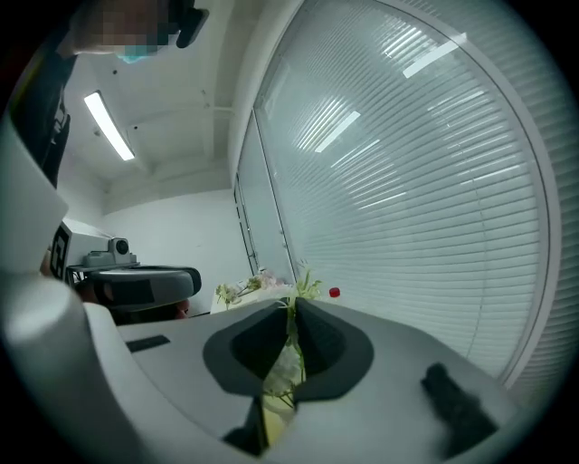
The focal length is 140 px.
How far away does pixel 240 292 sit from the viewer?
3.449 ft

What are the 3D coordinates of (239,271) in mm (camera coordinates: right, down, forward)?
(-1051, 819, 2605)

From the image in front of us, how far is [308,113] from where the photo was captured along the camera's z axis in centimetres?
51.4

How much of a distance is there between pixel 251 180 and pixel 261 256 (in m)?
0.903

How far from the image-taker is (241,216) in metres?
2.483

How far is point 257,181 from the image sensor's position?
1.262 meters

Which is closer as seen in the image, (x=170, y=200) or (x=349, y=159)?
(x=349, y=159)

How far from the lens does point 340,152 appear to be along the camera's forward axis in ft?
1.448

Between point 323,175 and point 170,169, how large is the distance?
12.209ft

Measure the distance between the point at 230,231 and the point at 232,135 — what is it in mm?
1843

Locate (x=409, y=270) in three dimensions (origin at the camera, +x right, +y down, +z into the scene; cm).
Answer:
(34.3, 11.5, 31.5)

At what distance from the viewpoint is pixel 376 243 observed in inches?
15.85

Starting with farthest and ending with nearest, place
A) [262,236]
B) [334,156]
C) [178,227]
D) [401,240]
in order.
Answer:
[178,227] > [262,236] > [334,156] > [401,240]

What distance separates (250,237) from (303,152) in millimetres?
1591

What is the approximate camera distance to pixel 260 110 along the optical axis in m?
0.928

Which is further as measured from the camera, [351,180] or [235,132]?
[235,132]

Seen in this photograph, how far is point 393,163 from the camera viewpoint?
0.301m

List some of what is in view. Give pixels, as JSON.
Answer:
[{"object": "green stem", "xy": [290, 317]}]
